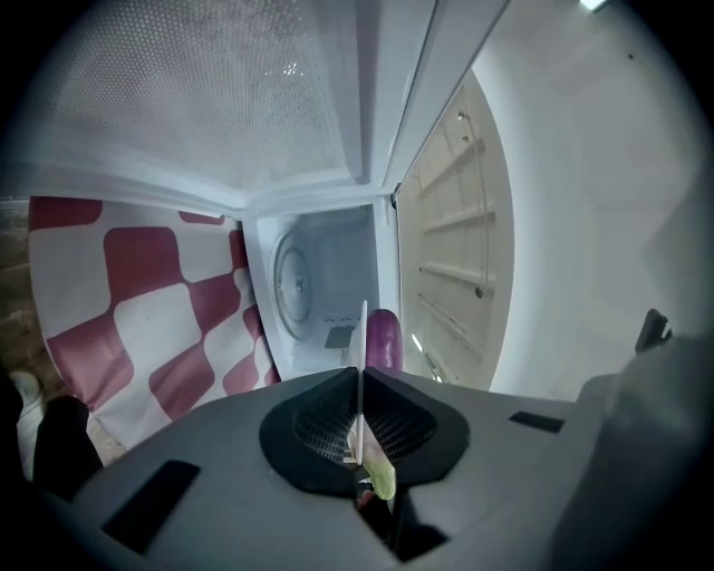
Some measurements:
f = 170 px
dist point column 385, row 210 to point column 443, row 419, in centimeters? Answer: 23.1 centimeters
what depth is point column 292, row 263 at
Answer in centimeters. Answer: 37.0 centimeters
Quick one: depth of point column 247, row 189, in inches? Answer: 5.9 inches
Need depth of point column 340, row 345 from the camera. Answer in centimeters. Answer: 37.2 centimeters
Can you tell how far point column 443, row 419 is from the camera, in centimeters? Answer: 4.7 centimeters
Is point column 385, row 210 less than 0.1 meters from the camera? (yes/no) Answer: no
